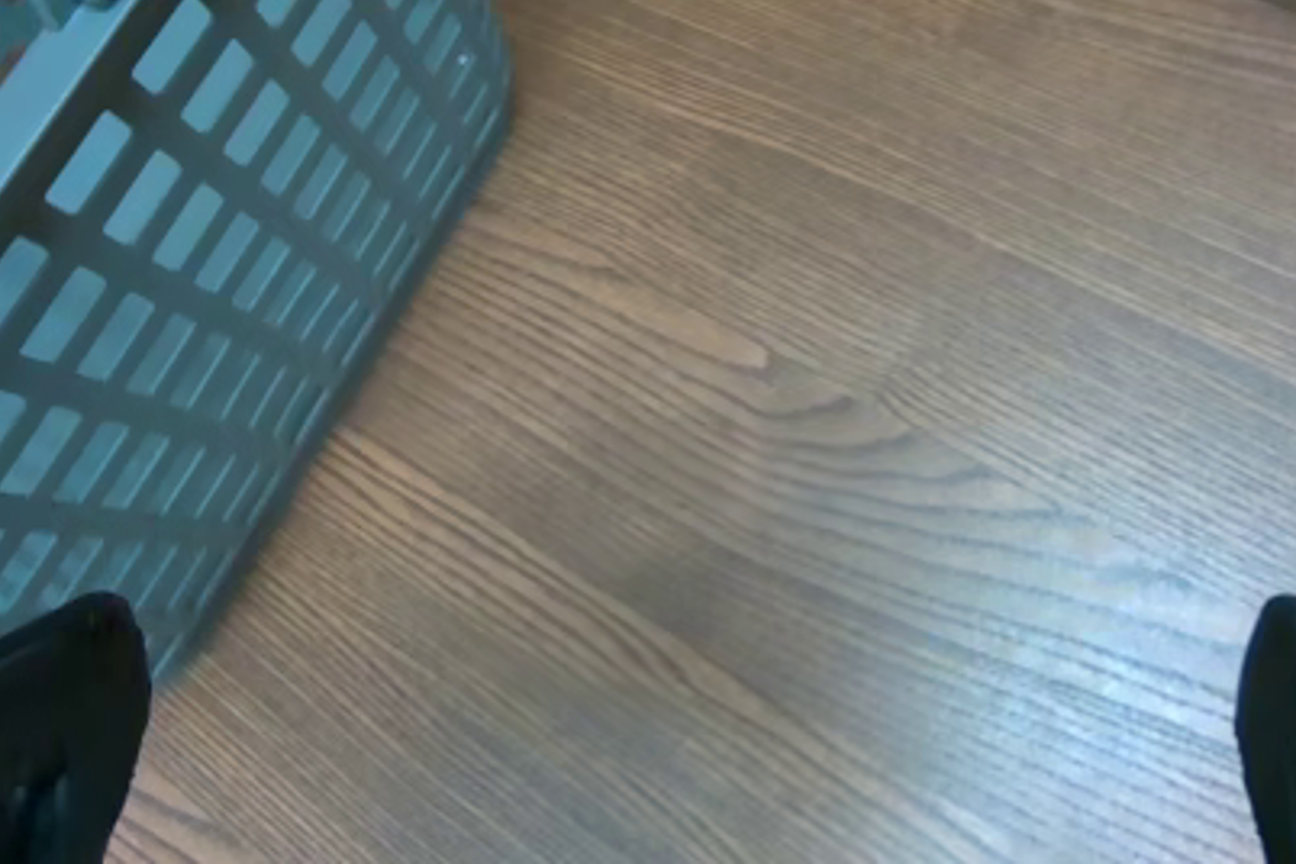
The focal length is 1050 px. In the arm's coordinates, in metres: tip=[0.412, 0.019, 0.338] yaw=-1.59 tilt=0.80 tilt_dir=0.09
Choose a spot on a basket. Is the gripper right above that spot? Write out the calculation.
Basket: pixel (72, 46)
Going straight down, the gripper lands at: (759, 658)
Gap right in the image ≈ -0.137 m
Gap up in the image ≈ 0.120 m
Image right, in the arm's axes = (cos(yaw), sin(yaw)) = (cos(-1.59), sin(-1.59)) = (-0.019, -1.000)
Image up, in the arm's axes = (-sin(yaw), cos(yaw)) = (1.000, -0.019)
Move = gap right * image right + gap up * image up = -0.137 * (-0.019, -1.000) + 0.120 * (1.000, -0.019) = (0.123, 0.135) m
Goal = tip + move = (0.412, 0.019) + (0.123, 0.135) = (0.535, 0.154) m
Length of the move = sqrt(0.123^2 + 0.135^2) = 0.183 m
Lined up (within 0.02 m)? 0.183 >= 0.02, so no
